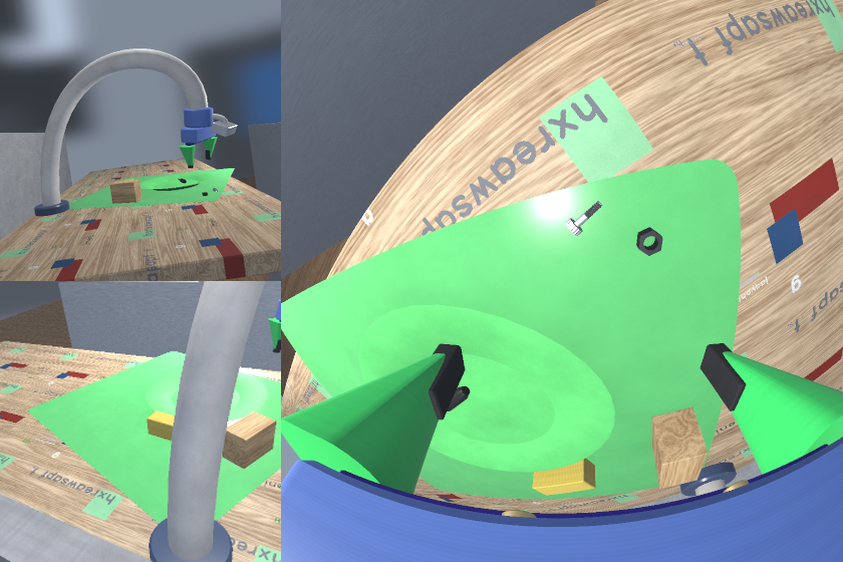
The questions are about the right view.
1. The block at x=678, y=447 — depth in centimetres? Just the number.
18.5
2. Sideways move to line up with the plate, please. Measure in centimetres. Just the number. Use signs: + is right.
-5.1
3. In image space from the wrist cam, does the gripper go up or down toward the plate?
down
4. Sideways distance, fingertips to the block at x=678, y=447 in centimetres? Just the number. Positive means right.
8.8
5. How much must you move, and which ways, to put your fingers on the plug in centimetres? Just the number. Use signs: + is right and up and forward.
-9.1, -9.6, 7.9
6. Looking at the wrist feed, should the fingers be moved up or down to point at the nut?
up
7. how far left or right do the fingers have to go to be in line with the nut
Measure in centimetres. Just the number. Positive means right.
4.2
